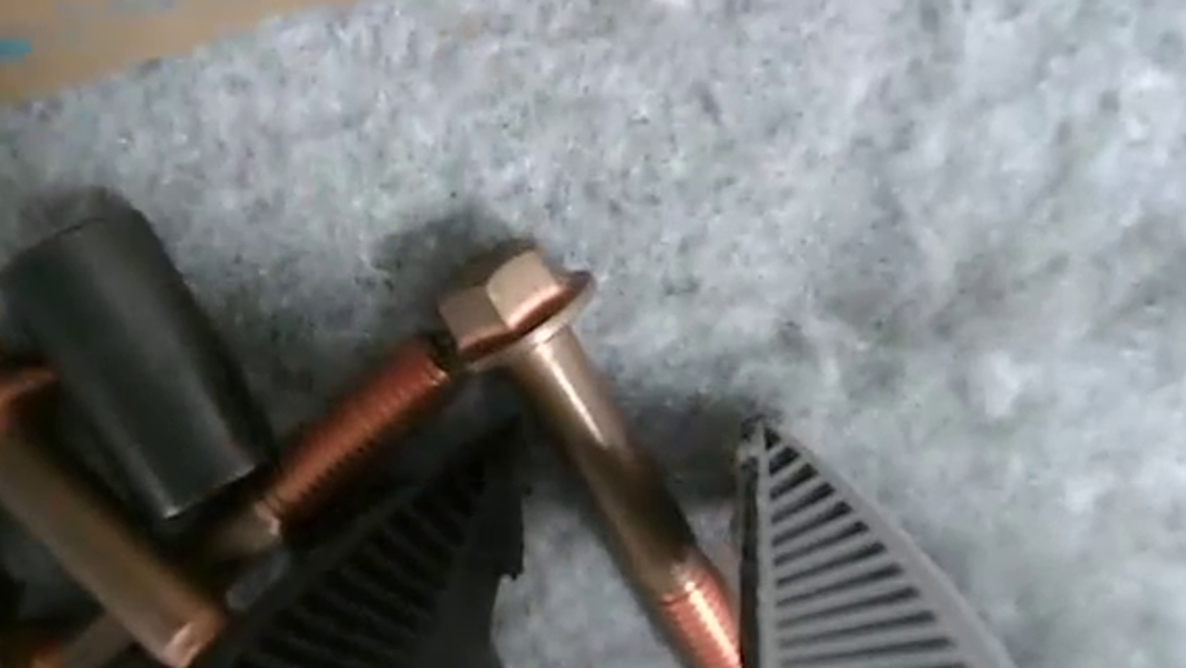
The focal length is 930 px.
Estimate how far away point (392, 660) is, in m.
0.090
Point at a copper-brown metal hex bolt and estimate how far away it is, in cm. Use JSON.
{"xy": [509, 312], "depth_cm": 10.7}
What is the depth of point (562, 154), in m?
0.115
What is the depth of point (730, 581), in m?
0.124
